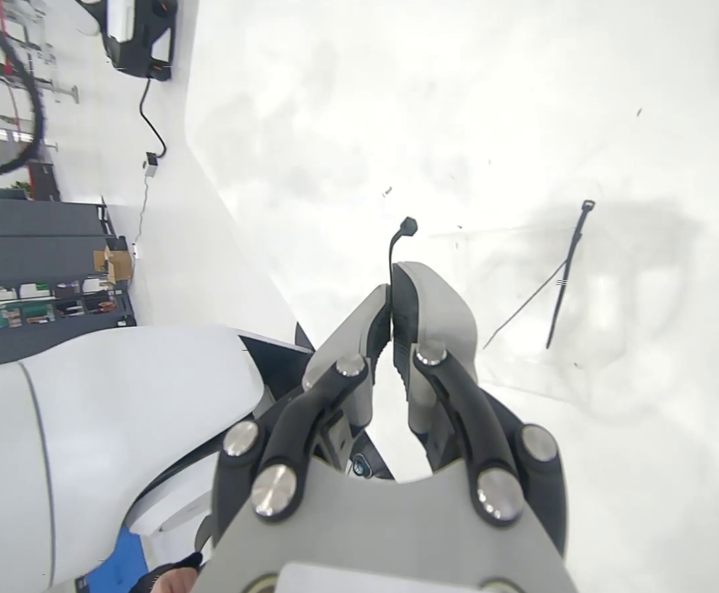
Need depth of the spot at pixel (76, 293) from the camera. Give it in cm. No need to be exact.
422 cm from the camera.
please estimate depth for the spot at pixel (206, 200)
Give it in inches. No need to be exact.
Roughly 94 in from the viewpoint.
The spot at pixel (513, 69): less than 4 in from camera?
no
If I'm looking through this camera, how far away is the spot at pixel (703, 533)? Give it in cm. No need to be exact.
Close to 14 cm.
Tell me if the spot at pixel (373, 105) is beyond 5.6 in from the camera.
yes
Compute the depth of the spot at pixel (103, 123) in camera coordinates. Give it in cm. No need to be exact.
404 cm from the camera.
